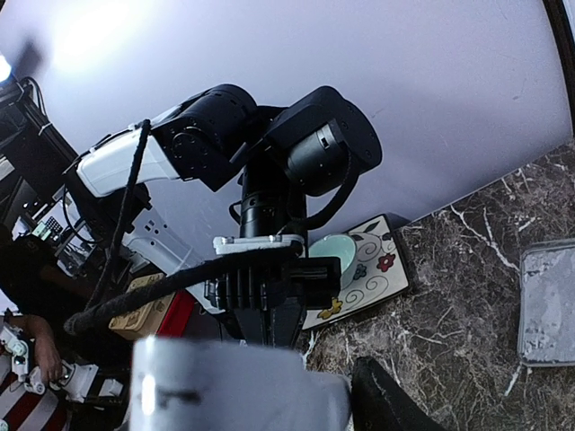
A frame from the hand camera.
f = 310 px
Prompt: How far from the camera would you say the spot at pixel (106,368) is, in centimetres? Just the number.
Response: 81

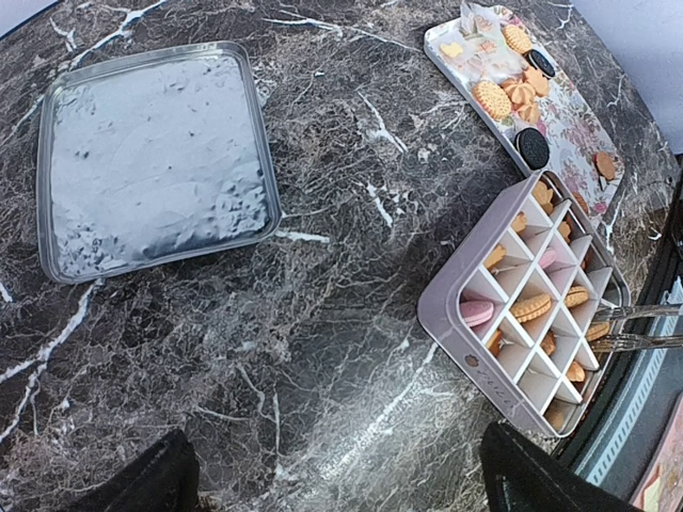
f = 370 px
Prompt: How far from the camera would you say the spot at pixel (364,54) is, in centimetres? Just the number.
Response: 32

